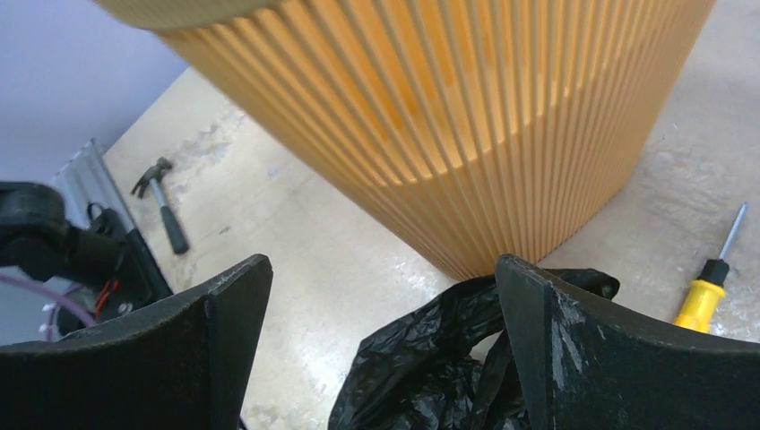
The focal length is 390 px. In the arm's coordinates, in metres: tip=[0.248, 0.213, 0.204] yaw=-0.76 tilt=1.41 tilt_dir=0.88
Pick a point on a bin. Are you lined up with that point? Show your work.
Bin: pixel (468, 109)
Spot straight below the gripper: (454, 359)
Error right in the image ~ 0.046 m
Error up in the image ~ 0.043 m
Image right, in the arm's axes = (cos(yaw), sin(yaw)) = (cos(-0.76), sin(-0.76)) = (0.725, -0.689)
Image up, in the arm's axes = (-sin(yaw), cos(yaw)) = (0.689, 0.725)
Move = error right * image right + error up * image up = 0.046 * (0.725, -0.689) + 0.043 * (0.689, 0.725) = (0.063, -0.001) m
Goal = tip + move = (0.248, 0.213) + (0.063, -0.001) = (0.311, 0.212) m
Length of the move = sqrt(0.063**2 + (-0.001)**2) = 0.063 m
Lined up (within 0.02 m)? 0.063 >= 0.02, so no
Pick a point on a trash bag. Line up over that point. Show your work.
Trash bag: pixel (418, 387)
Spot straight below the gripper: (454, 359)
Error right in the image ~ -0.020 m
Error up in the image ~ -0.017 m
Image right, in the arm's axes = (cos(yaw), sin(yaw)) = (cos(-0.76), sin(-0.76)) = (0.725, -0.689)
Image up, in the arm's axes = (-sin(yaw), cos(yaw)) = (0.689, 0.725)
Move = error right * image right + error up * image up = -0.020 * (0.725, -0.689) + (-0.017) * (0.689, 0.725) = (-0.026, 0.001) m
Goal = tip + move = (0.248, 0.213) + (-0.026, 0.001) = (0.222, 0.214) m
Length of the move = sqrt((-0.026)**2 + 0.001**2) = 0.026 m
Already lined up (within 0.02 m)? 0.026 >= 0.02, so no
